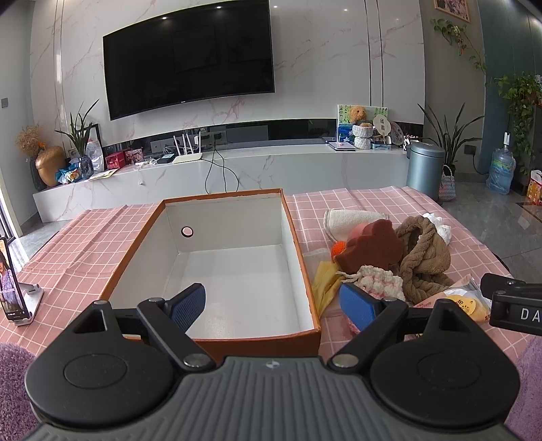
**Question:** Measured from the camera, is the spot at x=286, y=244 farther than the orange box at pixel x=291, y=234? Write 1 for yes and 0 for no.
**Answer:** 1

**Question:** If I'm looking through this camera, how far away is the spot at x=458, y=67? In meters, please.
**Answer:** The spot at x=458, y=67 sits about 1.405 m away.

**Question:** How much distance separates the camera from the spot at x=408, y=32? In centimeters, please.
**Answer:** It's roughly 129.6 cm from the lens.

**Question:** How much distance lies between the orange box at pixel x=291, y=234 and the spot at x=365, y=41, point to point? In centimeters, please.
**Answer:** Best guess: 183.1 cm.

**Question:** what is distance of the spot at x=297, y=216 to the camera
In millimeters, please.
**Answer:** Roughly 600 mm from the viewpoint.

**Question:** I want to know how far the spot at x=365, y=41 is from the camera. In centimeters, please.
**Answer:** Close to 137.5 cm.

